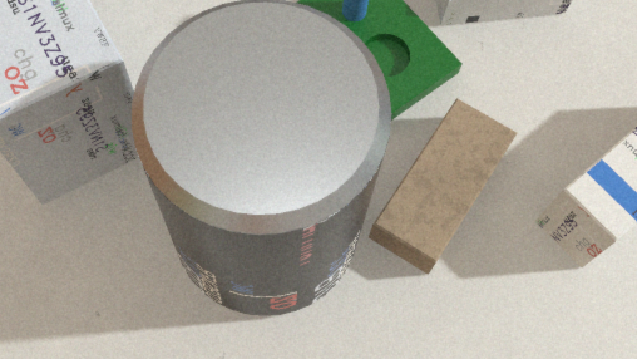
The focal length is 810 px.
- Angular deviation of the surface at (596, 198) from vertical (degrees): 90
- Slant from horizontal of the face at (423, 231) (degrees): 0
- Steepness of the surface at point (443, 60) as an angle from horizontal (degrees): 0
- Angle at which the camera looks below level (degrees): 68
